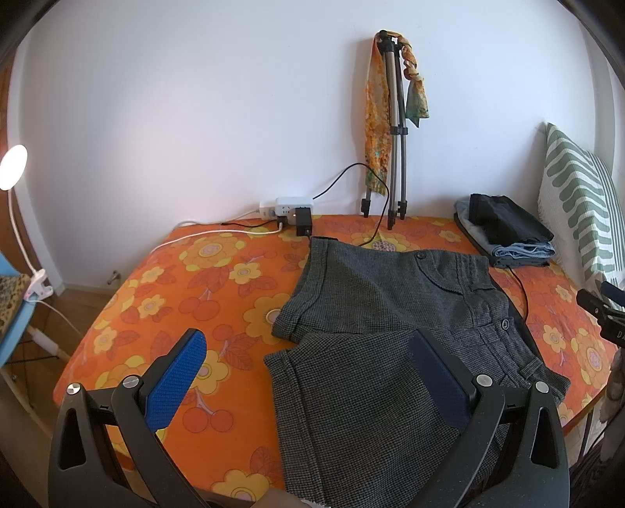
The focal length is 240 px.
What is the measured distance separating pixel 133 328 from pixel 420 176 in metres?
0.736

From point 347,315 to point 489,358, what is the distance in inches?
8.02

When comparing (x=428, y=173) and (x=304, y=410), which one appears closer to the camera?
(x=304, y=410)

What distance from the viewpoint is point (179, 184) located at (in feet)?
2.009

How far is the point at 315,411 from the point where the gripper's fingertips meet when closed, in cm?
12.2

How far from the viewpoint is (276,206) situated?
55.8 centimetres

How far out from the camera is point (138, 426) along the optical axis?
0.138 ft

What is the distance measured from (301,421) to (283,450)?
34 mm

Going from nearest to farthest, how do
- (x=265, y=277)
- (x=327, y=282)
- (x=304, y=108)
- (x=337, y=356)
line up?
(x=337, y=356) < (x=327, y=282) < (x=265, y=277) < (x=304, y=108)

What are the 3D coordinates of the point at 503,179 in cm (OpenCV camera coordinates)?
(61.1, -24.9, 52.4)

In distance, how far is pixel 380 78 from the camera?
0.408 m

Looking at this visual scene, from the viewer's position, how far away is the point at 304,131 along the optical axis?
1.731ft

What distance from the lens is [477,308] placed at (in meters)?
0.278

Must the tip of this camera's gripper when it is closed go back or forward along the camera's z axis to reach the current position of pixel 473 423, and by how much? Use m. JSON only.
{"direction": "back", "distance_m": 0.089}

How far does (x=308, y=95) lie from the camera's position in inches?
18.77

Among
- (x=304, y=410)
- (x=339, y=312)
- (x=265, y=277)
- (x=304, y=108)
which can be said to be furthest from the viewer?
(x=304, y=108)

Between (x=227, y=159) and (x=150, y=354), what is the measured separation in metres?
0.501

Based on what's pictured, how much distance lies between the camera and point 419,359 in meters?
0.092

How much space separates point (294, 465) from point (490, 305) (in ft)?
1.086

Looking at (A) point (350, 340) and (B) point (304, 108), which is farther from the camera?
(B) point (304, 108)

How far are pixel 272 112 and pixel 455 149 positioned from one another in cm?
49.1

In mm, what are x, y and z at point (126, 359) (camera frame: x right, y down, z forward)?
(-278, 154, 268)

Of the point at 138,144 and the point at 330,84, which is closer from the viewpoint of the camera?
the point at 330,84

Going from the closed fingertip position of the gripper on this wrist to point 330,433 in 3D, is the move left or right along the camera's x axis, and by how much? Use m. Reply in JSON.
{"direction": "right", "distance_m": 0.022}

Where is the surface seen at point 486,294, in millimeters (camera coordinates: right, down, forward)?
(297, 57, 312)

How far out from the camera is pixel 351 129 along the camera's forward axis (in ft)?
1.695

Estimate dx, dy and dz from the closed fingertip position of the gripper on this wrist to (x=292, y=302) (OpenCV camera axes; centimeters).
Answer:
(-2.0, 2.5, 20.3)
